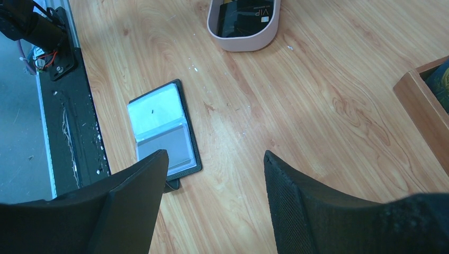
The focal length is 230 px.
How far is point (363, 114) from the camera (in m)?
0.28
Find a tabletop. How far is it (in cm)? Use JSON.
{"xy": [318, 133], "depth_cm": 29.1}
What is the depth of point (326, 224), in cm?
5.7
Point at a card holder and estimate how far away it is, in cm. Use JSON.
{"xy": [161, 129], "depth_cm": 35.9}
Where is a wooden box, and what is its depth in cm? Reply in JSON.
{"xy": [419, 95], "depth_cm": 23.0}
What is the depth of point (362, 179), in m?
0.26
